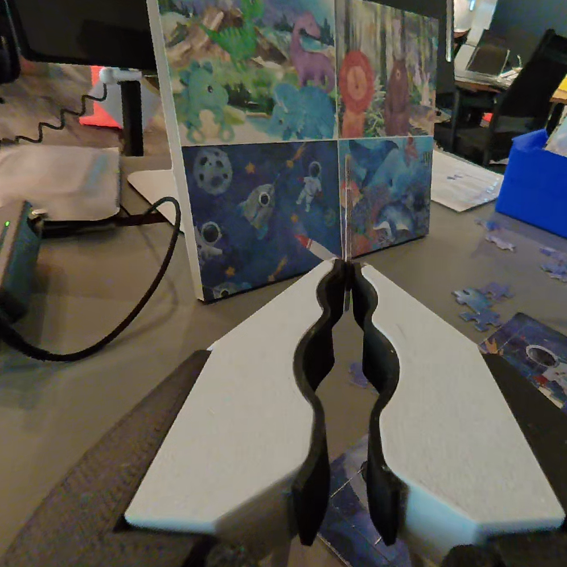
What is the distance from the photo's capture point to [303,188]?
393 millimetres

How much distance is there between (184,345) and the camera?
1.027ft

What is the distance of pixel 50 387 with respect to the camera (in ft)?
0.887

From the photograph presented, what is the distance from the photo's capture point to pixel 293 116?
1.228 feet

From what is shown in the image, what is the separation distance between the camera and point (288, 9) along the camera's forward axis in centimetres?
35.4

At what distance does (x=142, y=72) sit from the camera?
334 millimetres

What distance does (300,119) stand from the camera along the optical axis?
1.241 ft

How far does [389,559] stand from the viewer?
19.7 centimetres

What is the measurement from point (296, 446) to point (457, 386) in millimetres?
33

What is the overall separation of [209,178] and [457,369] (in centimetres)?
27.8

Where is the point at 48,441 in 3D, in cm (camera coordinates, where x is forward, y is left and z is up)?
(24.1, 11.1, -7.8)

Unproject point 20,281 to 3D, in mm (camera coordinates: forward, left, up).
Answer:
(295, 147, -1)

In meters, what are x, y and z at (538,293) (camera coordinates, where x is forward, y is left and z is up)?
(0.444, -0.270, -0.011)

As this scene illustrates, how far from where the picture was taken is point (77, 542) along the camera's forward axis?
6.5cm
